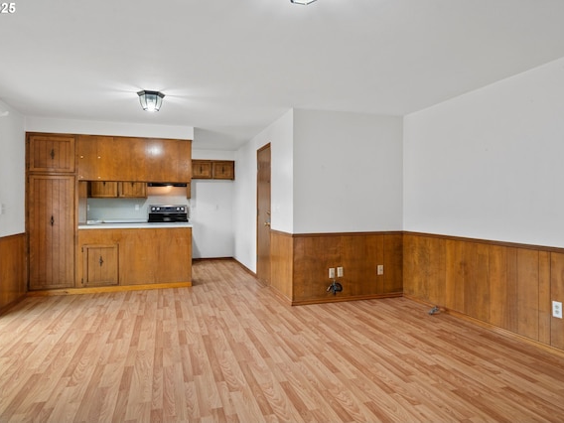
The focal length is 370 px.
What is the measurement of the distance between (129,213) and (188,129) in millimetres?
2066

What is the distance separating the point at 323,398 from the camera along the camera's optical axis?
234 centimetres

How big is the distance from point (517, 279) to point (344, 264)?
1.95 meters

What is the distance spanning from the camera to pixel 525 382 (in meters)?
2.52

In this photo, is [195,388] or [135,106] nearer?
[195,388]

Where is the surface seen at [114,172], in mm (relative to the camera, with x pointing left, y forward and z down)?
(2433, 5458, -571)

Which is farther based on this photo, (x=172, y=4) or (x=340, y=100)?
(x=340, y=100)

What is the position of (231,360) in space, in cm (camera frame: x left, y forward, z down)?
(39, 294, 118)

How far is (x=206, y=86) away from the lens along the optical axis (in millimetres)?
3753

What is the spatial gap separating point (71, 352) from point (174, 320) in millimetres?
1064

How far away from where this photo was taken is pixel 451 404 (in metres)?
2.25

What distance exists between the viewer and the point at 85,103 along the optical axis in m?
4.38

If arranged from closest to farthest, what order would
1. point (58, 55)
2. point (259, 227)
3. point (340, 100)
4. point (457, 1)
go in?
point (457, 1), point (58, 55), point (340, 100), point (259, 227)

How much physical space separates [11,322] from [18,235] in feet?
4.17

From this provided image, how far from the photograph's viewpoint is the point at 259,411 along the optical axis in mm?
2202

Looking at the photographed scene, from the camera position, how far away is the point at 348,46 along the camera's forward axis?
279 centimetres

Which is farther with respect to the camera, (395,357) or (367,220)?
(367,220)

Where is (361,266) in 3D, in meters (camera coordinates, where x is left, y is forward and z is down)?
(-1.04, 4.84, 0.72)

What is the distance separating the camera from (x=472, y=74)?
11.1ft

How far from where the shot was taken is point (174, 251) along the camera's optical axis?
5609mm

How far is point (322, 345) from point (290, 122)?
2.70m

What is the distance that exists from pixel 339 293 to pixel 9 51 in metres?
4.06

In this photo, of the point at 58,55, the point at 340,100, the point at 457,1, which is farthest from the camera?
the point at 340,100
